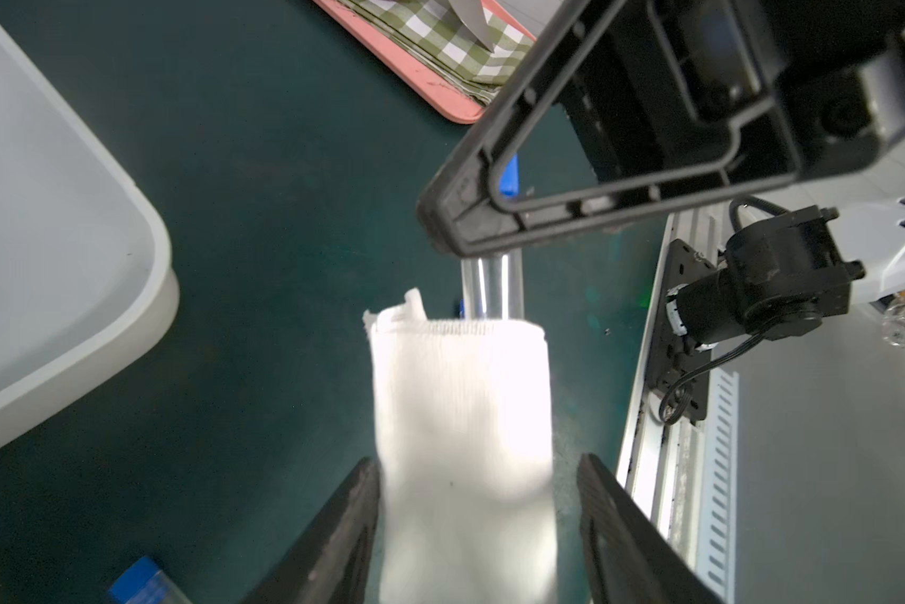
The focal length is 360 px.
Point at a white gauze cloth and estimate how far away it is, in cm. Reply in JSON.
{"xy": [464, 439], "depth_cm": 8.5}
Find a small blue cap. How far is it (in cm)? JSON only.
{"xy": [129, 584], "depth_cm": 16.9}
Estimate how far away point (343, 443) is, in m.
0.23
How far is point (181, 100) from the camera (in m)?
0.28
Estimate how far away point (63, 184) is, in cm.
22.6
